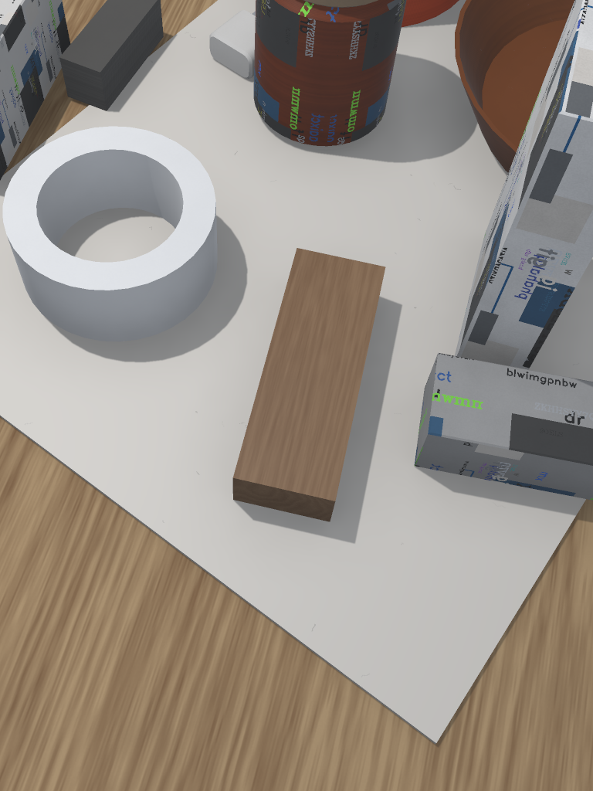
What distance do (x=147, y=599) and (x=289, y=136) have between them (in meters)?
0.295

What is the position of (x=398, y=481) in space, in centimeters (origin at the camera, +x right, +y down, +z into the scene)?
(5.2, 4.4, 45.8)

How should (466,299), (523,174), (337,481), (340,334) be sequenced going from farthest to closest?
(466,299) > (340,334) > (337,481) > (523,174)

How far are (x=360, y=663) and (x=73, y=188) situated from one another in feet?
0.977

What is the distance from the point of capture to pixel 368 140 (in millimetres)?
569

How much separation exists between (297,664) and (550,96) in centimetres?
27.3

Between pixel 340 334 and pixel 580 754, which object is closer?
pixel 580 754

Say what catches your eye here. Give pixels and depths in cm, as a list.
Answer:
- block (309, 386): 45.0 cm

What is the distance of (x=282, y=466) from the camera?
42.8 centimetres

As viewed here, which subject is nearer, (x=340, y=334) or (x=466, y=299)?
(x=340, y=334)

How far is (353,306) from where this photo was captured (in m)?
0.474

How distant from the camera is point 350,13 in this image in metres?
0.476

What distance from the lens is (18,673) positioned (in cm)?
40.5

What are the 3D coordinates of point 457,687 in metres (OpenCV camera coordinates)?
(0.074, 0.133, 0.411)

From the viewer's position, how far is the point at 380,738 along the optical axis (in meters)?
0.401

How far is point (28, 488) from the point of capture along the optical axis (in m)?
0.447

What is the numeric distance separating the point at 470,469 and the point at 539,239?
12.5cm

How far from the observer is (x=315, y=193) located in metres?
0.546
